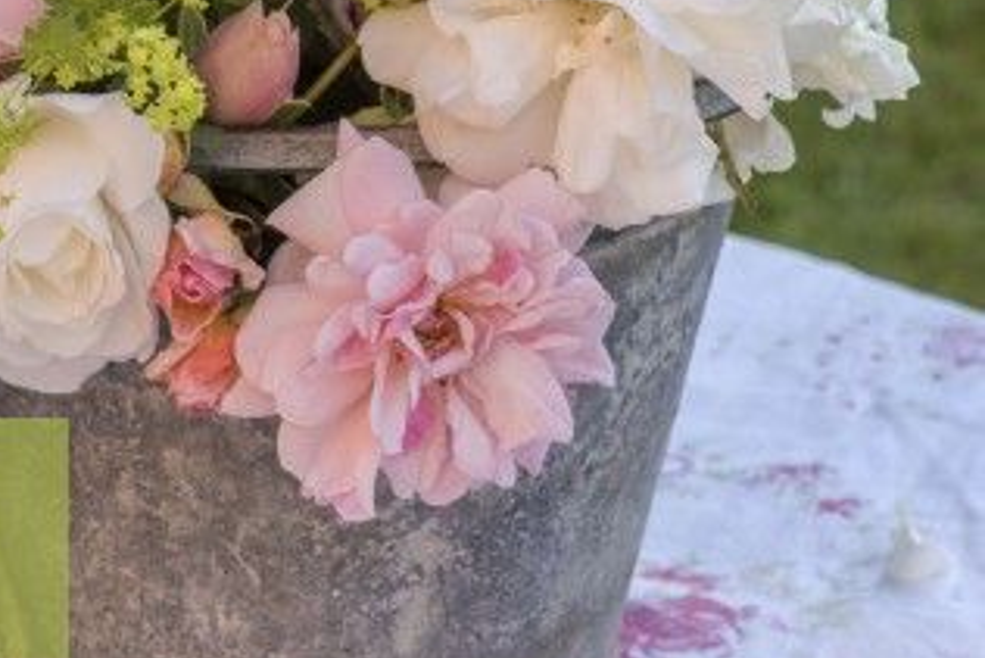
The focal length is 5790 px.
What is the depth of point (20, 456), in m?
1.572
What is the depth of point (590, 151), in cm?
146.3
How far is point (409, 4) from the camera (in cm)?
149.3
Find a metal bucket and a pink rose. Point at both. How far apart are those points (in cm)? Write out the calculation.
Metal bucket: at (328, 625), depth ~ 156.4 cm
Pink rose: at (419, 332), depth ~ 148.0 cm
Gap across the image ~ 8.7 cm
Depth gap = 156.4 - 148.0 = 8.4 cm
Distance = sqrt(gap across the image**2 + depth gap**2) = sqrt(8.7**2 + 8.4**2) = 12.1 cm
